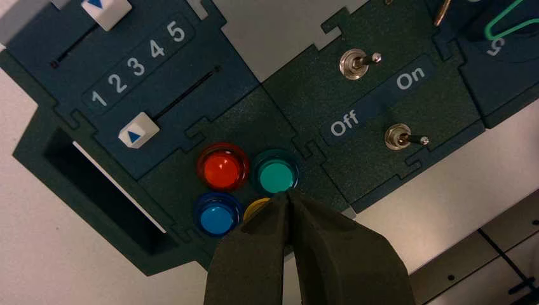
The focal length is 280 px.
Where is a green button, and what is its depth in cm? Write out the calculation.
Location: (276, 177)
Endpoints: (261, 186), (289, 167)
Apparent size = √((289 − 261)² + (186 − 167)²) = 34 px
True size ≈ 2.0 cm
Depth = focal length × true size / apparent size = 280 × 2.0 / 34 = 16.5 cm
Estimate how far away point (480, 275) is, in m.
0.408
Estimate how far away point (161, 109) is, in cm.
16.0
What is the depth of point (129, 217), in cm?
19.6
